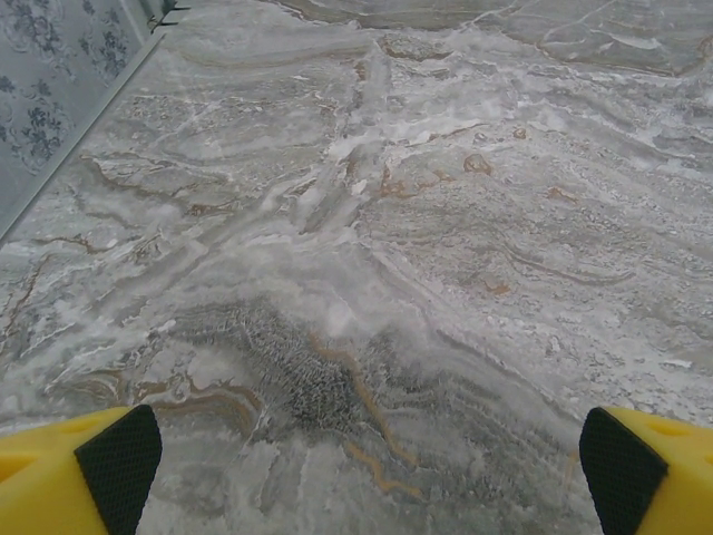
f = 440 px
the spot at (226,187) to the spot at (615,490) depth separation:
151 millimeters
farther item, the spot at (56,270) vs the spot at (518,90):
The spot at (518,90)
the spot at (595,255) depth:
184 millimeters
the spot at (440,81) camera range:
269 millimeters
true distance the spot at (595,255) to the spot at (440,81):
148 millimeters
